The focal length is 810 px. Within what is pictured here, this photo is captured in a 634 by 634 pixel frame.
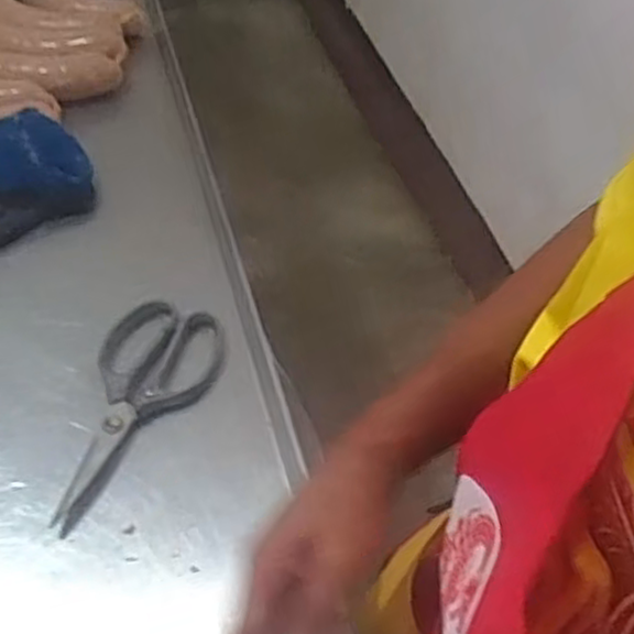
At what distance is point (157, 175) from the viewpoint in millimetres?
806

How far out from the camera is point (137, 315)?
2.232 feet

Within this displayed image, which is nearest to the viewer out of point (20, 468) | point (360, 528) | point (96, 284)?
point (360, 528)

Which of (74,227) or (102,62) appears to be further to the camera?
(102,62)

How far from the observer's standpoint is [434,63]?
72.57 inches

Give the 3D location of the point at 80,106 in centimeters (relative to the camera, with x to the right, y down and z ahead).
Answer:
(-24.3, -21.7, 83.9)

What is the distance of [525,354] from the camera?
434mm

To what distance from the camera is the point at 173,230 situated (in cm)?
75.9

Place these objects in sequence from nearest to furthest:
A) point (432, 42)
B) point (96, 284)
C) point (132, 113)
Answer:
point (96, 284)
point (132, 113)
point (432, 42)

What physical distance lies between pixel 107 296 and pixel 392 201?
1.276 meters

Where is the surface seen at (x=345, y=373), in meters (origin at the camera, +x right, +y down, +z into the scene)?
(0.070, 0.141, 2.022)

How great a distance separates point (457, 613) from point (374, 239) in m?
1.578

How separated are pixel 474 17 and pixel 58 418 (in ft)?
5.076

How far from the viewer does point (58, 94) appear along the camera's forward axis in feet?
2.761

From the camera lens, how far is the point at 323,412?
2.032 m

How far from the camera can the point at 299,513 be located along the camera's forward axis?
0.437m

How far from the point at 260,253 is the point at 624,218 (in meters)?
1.553

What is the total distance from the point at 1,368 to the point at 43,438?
8.0cm

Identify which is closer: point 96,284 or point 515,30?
point 96,284

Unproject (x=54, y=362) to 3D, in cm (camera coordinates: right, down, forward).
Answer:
(-21.0, 3.7, 65.1)

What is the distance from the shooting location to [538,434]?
1.114 ft

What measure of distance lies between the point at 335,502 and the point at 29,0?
0.756 metres
